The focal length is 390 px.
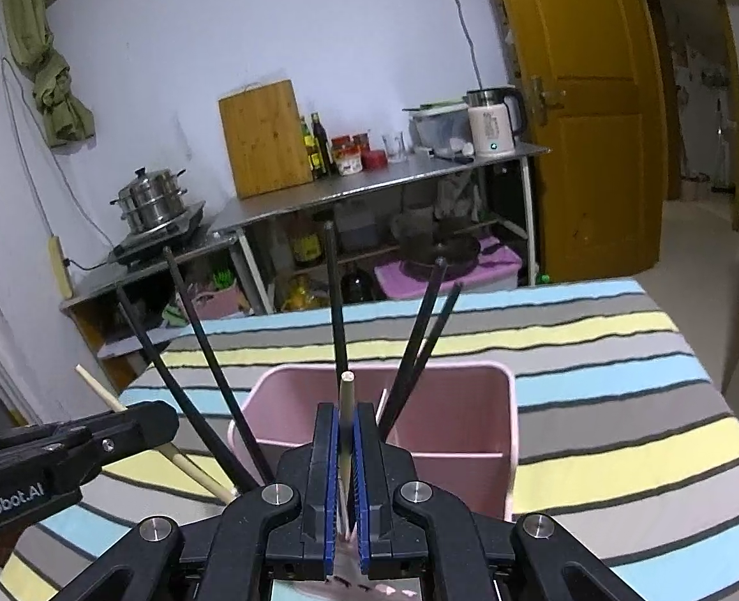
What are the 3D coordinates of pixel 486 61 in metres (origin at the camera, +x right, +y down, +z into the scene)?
(0.544, -1.074, 1.480)

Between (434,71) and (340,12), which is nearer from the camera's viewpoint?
(340,12)

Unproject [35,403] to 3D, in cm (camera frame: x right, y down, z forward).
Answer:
(-111.0, 33.4, 92.4)

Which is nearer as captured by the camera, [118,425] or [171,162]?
[118,425]

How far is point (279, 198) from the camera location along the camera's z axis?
134.4 centimetres

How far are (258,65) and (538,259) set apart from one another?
1411mm

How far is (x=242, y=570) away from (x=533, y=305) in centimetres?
50.1

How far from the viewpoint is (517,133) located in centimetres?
121.2

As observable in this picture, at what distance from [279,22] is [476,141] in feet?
3.049

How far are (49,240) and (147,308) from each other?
1.574 feet

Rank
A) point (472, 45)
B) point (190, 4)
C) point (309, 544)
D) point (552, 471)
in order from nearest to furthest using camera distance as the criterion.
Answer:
1. point (309, 544)
2. point (552, 471)
3. point (190, 4)
4. point (472, 45)

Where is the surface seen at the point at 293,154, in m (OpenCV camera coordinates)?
(-0.294, -0.581, 1.461)

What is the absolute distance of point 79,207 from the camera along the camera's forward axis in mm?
1322

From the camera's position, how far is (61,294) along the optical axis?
3.644ft

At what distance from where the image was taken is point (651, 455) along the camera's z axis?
241 mm

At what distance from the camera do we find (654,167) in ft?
4.808

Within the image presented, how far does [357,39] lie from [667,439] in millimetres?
1659

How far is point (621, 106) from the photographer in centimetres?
130.4

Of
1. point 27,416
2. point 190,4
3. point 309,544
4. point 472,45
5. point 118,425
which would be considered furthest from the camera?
point 472,45

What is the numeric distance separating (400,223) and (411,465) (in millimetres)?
1555

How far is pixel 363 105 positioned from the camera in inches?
58.74

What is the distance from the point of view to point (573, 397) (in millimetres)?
323

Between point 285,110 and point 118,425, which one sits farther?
point 285,110
